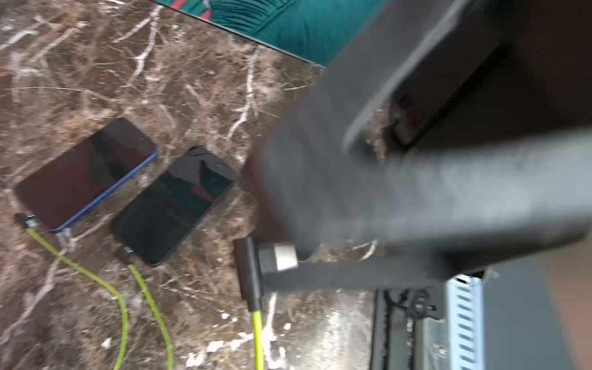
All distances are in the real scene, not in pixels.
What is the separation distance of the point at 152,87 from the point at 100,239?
21.9 cm

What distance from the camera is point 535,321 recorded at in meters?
0.43

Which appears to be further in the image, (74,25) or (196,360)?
(74,25)

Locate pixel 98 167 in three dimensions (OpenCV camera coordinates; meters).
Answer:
(-0.228, -0.019, 0.350)

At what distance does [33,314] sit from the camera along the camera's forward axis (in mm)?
267

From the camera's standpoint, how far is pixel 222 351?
0.994 ft

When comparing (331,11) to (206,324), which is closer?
(206,324)

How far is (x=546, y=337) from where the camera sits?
42.3cm

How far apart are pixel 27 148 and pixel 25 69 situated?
12.2cm

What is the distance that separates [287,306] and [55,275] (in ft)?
0.77

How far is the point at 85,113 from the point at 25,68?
10.4 cm

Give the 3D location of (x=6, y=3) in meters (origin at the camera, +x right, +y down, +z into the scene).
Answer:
(-0.424, -0.248, 0.441)

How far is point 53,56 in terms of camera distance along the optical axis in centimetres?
41.9

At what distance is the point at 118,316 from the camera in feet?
0.95

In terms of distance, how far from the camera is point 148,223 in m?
0.34

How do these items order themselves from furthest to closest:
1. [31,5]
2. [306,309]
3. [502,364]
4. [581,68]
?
[31,5], [502,364], [306,309], [581,68]

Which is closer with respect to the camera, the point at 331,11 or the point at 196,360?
the point at 196,360

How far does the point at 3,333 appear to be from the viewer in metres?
0.25

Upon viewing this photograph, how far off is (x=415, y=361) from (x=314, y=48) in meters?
0.50

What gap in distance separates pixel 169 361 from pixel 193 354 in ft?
0.07

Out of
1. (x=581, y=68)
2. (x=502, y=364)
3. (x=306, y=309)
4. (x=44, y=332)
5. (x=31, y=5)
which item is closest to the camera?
(x=581, y=68)

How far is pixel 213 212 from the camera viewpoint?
0.38 metres

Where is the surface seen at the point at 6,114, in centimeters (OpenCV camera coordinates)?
(-34.7, -7.9, 35.6)
